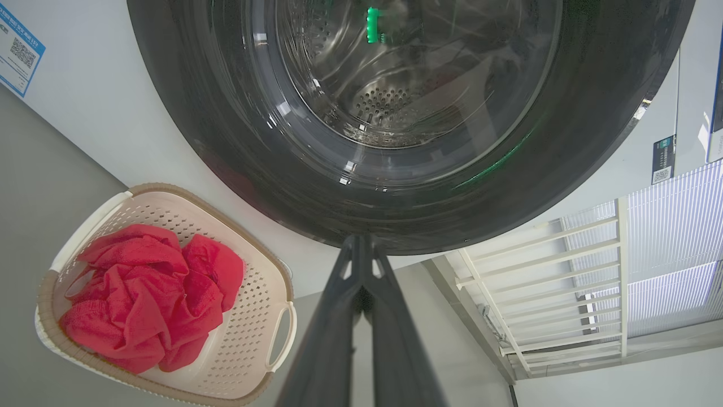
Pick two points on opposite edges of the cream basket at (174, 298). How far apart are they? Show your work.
Real span ~ 29.2 cm
Edges: (65, 244), (286, 355)
Span in the image = sqrt((286 - 65)**2 + (355 - 244)**2) = 247 px
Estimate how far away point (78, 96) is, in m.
0.32
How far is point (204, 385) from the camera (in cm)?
37.5
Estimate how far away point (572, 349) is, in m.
1.95
